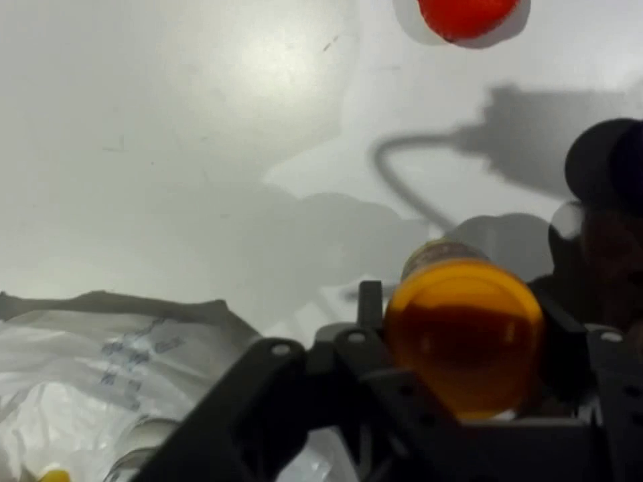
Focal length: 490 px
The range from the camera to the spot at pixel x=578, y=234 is 26 centimetres.
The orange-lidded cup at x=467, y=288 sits 15 centimetres from the camera.
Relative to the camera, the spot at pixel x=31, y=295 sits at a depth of 33 centimetres.
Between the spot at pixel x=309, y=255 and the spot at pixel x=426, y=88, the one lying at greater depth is the spot at pixel x=309, y=255.
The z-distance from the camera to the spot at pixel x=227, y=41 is 26 centimetres.
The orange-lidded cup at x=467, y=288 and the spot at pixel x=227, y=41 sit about 19 centimetres from each other.
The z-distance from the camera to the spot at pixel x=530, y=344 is 15 centimetres.
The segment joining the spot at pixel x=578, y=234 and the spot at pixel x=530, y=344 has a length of 14 centimetres.
